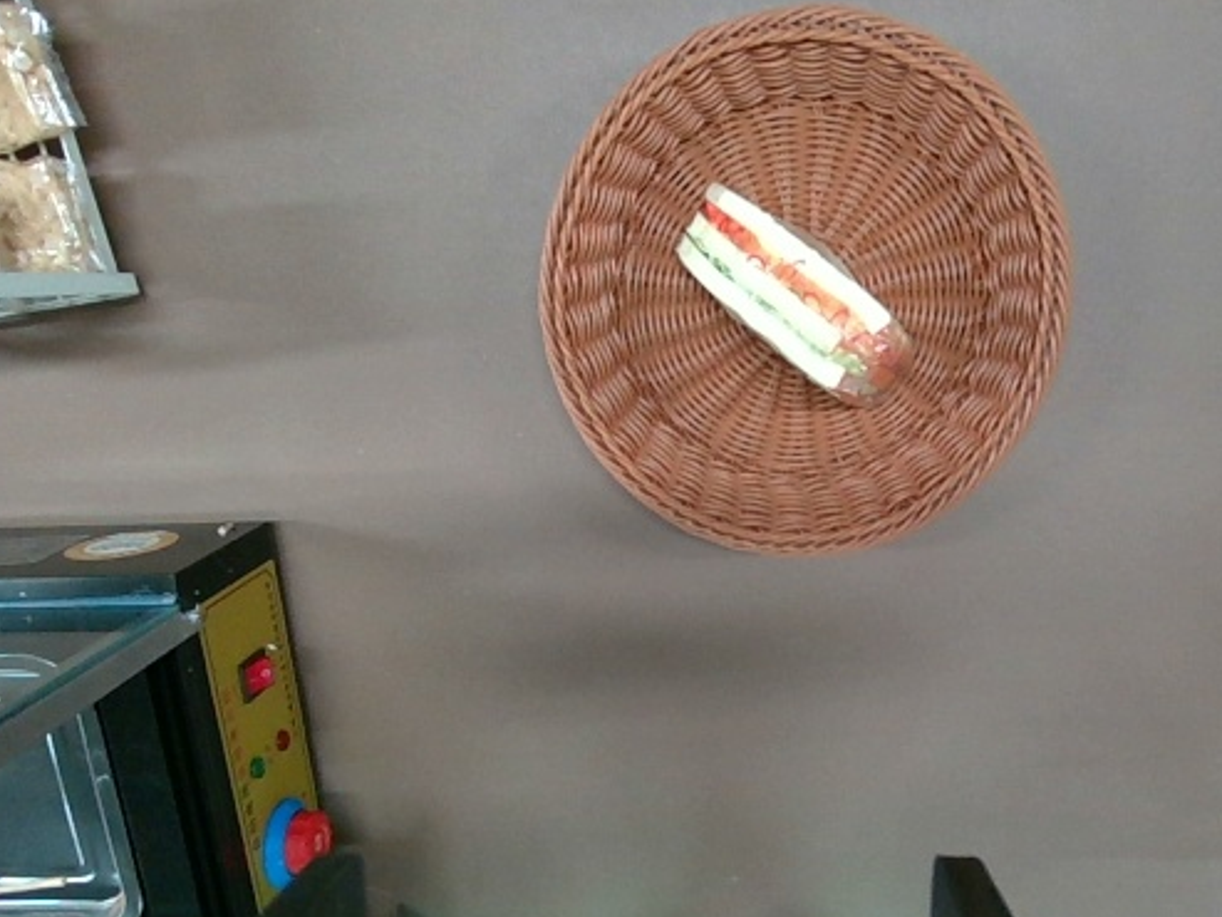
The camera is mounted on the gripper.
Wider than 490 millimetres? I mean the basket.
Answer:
No
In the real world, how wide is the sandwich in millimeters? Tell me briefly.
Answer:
50 millimetres, roughly.
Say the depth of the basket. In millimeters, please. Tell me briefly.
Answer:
I'd say 588 millimetres.
